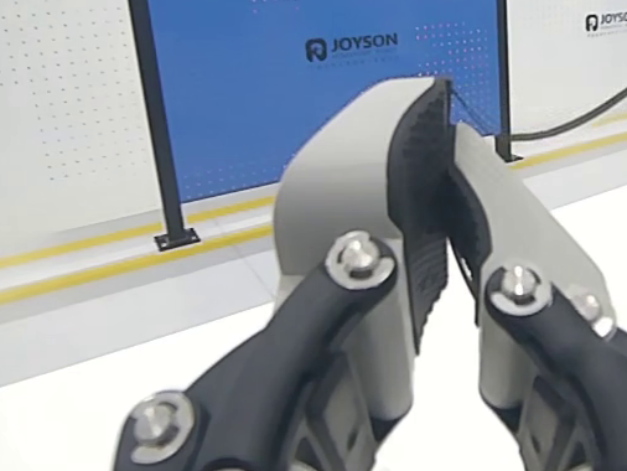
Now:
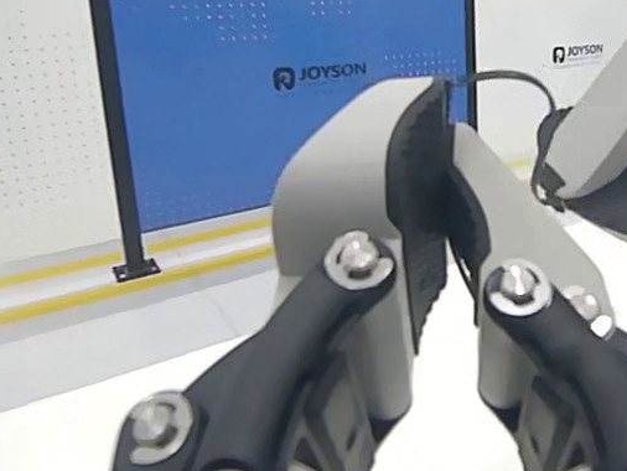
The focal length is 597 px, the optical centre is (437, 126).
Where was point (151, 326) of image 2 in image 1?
[192, 293]
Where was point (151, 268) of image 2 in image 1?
[191, 237]
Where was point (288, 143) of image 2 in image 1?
[314, 119]
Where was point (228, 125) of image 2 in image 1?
[261, 97]
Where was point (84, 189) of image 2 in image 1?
[124, 161]
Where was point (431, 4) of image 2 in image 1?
out of view
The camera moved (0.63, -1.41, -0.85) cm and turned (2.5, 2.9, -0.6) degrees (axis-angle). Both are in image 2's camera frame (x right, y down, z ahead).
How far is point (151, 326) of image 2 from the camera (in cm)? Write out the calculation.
Match in image 1: (192, 293)
Lens distortion: too large to triangulate
Depth by eye ≈ 169.2 cm
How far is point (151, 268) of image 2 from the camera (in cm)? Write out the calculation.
Match in image 1: (191, 237)
Lens distortion: small
Without the rotation = (191, 237) rotated by (-2.5, -2.9, 0.6) degrees = (151, 264)
Shift in y = 264 - 268 = -4 px, too small to triangulate
Depth by eye ≈ 199.9 cm
